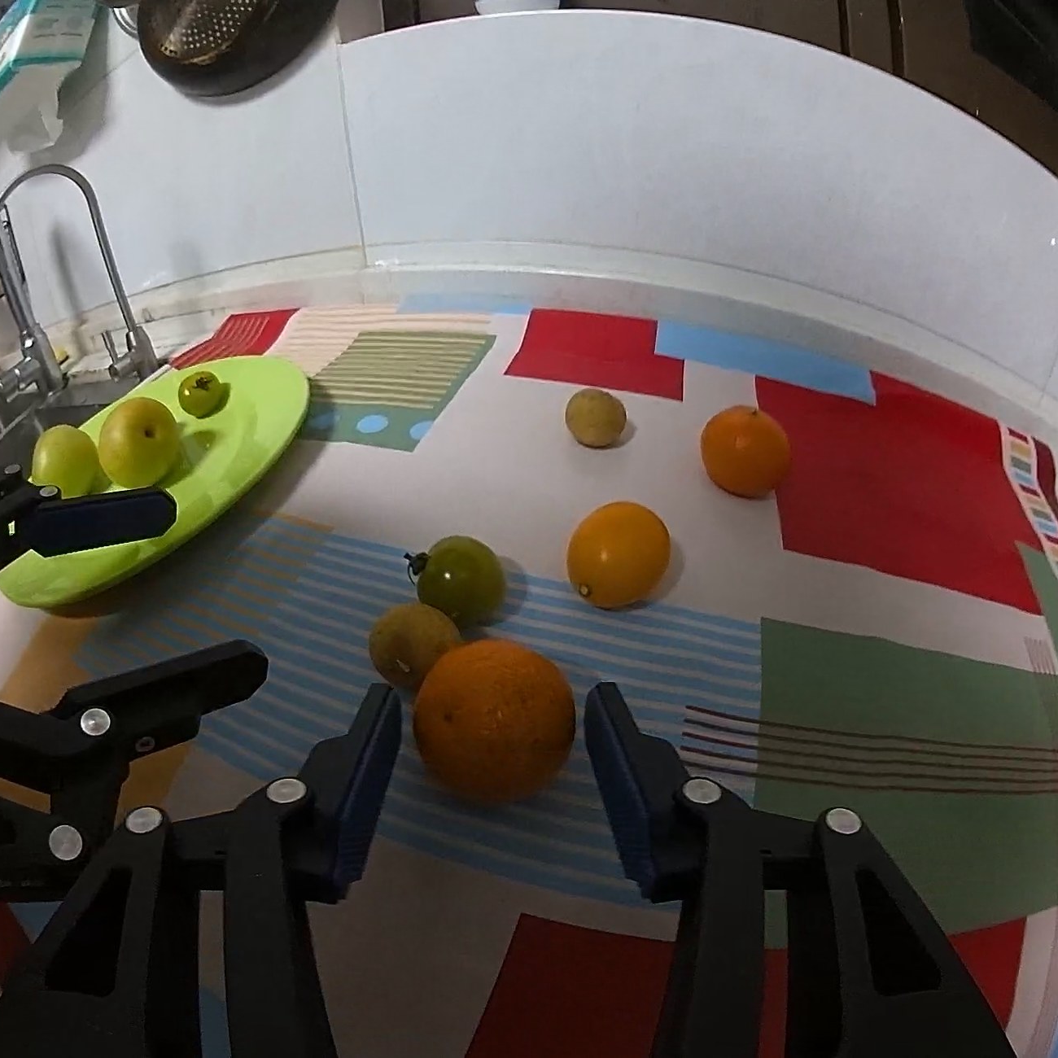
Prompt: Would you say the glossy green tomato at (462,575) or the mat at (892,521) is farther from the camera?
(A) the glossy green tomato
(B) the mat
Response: (B)

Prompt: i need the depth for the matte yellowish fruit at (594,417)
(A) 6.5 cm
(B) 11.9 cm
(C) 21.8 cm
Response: (C)

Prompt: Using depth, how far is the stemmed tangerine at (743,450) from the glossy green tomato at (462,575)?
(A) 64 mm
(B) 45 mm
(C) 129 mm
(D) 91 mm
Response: (C)

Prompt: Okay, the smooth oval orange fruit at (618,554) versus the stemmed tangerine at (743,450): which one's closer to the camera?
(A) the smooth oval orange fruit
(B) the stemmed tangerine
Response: (A)

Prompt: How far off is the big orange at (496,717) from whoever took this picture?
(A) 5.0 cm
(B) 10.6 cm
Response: (B)

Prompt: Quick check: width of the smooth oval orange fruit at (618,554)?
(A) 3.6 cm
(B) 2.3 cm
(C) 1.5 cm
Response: (A)

